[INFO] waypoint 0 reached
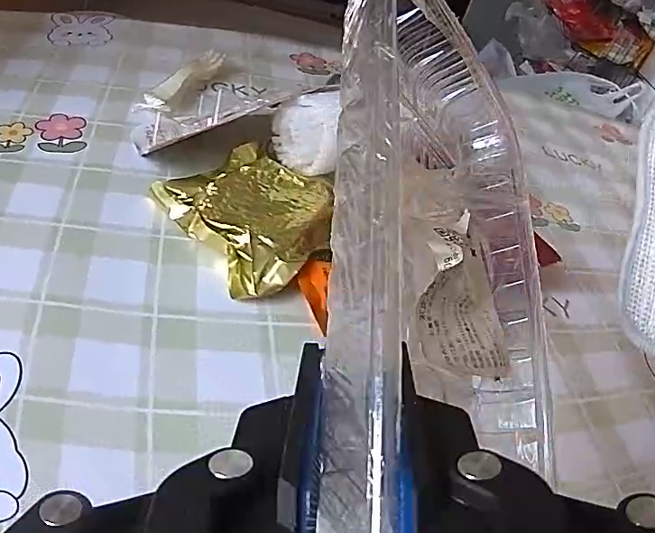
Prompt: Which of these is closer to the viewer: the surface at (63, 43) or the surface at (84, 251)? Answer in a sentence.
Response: Weighing the surface at (63, 43) against the surface at (84, 251) for camera distance, the nearer is the surface at (84, 251).

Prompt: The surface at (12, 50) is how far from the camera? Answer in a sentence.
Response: From the viewpoint of this photo, the surface at (12, 50) is 46.0 cm away.

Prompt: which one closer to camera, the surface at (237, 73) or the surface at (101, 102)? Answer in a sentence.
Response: Comparing how far the surface at (237, 73) and the surface at (101, 102) are from the camera, the nearer is the surface at (101, 102).

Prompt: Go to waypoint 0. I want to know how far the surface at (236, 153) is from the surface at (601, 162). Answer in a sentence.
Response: The surface at (236, 153) and the surface at (601, 162) sit about 48.4 cm from each other.

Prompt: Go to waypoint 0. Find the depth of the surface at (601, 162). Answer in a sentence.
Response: The z-distance from the camera to the surface at (601, 162) is 63.8 cm.

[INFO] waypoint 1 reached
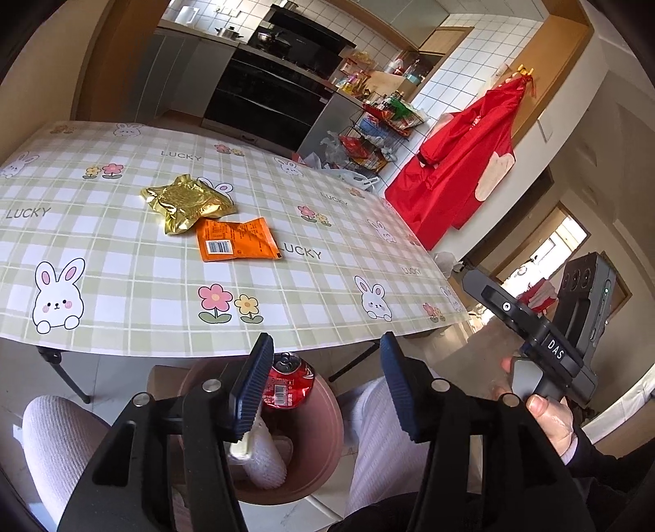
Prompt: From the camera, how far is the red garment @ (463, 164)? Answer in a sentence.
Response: The picture puts the red garment @ (463, 164) at a depth of 86.3 cm.

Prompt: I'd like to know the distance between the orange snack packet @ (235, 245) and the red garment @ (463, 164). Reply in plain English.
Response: Straight-line distance, the orange snack packet @ (235, 245) to the red garment @ (463, 164): 95.9 cm.

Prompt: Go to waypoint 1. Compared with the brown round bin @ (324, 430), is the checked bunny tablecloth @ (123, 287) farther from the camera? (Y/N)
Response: N

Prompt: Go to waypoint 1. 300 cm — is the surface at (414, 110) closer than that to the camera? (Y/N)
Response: Y

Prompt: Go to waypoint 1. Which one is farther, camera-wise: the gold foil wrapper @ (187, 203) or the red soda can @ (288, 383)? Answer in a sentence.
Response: Comparing the red soda can @ (288, 383) and the gold foil wrapper @ (187, 203), the more distant object is the red soda can.

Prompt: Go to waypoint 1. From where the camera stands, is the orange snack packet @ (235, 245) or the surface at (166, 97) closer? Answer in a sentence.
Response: Of the orange snack packet @ (235, 245) and the surface at (166, 97), the one in front from the camera's view is the orange snack packet @ (235, 245).

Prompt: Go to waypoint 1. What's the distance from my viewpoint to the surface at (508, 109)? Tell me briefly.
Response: The surface at (508, 109) sits 69.1 cm from the camera.

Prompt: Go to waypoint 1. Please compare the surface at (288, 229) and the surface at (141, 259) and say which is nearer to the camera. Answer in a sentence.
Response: Looking at the surface at (288, 229) and the surface at (141, 259), the camera sits closer to the surface at (141, 259).

